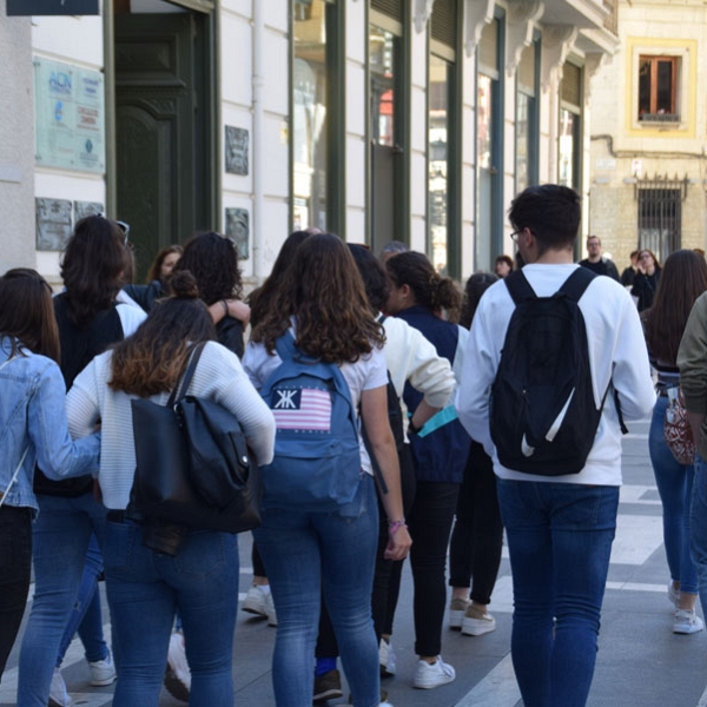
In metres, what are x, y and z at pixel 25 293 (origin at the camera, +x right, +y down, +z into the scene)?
(-1.04, -0.19, 7.21)

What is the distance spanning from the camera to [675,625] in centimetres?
1041

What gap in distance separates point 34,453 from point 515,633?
5.43 ft

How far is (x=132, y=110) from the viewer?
66.4 feet

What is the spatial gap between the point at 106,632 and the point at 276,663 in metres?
3.56

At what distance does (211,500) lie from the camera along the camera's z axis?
6164 mm

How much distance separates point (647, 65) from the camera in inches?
2624

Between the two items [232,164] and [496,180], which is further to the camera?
[496,180]

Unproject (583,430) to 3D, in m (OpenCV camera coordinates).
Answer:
(0.70, 0.24, 6.94)

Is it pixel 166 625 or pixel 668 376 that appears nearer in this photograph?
pixel 166 625

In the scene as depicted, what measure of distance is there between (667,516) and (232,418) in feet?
16.2

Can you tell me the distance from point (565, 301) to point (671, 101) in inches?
2400

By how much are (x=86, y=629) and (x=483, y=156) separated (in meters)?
24.6

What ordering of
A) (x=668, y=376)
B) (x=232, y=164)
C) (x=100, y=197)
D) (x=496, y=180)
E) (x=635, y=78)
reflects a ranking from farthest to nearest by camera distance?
(x=635, y=78)
(x=496, y=180)
(x=232, y=164)
(x=100, y=197)
(x=668, y=376)

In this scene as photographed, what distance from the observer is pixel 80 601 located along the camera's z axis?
8.30 meters

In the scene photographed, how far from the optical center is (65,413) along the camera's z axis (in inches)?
269

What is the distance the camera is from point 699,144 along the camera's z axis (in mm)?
66280

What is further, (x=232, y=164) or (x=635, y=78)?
(x=635, y=78)

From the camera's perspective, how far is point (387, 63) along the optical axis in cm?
2703

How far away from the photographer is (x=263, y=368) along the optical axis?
7.26 metres

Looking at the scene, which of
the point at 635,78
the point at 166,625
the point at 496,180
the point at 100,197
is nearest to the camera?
the point at 166,625

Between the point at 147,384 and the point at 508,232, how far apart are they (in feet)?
97.3

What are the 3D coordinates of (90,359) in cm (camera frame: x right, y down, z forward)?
(-94, 2, 809)
